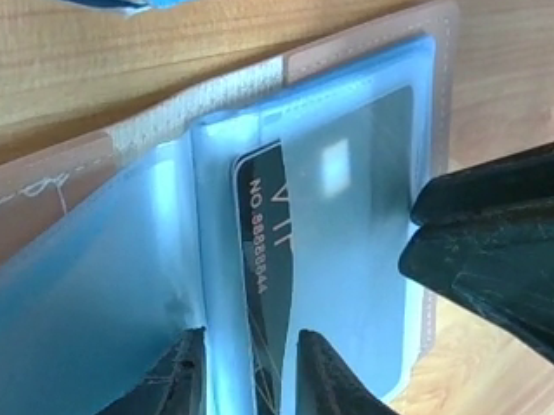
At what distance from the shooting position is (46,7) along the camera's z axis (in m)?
0.110

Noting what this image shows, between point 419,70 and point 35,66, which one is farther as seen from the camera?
point 419,70

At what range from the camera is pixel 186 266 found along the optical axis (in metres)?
0.143

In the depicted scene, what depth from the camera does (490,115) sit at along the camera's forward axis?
227 millimetres

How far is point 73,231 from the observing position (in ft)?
0.403

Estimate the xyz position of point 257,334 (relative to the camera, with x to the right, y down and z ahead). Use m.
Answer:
(-0.004, 0.027, 0.156)

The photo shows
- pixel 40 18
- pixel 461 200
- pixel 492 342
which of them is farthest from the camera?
pixel 492 342

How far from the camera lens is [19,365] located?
12.0 cm

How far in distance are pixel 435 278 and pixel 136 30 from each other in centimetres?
8.4

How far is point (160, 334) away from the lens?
0.466ft

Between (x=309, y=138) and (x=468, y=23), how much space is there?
0.072 m

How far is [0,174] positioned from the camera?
11.1 centimetres

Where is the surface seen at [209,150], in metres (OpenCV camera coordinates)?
(-0.012, -0.010, 0.136)

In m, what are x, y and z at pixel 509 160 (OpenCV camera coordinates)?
(0.052, -0.010, 0.172)

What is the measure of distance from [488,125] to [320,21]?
90 millimetres

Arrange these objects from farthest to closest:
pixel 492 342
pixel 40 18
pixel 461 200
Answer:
pixel 492 342 > pixel 461 200 > pixel 40 18

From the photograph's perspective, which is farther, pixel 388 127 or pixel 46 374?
pixel 388 127

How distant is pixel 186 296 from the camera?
0.145 meters

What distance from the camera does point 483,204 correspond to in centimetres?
17.3

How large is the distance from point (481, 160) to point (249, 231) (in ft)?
0.360

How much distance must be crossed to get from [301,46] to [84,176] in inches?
2.20

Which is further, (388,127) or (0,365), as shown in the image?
(388,127)

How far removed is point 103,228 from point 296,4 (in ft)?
0.194
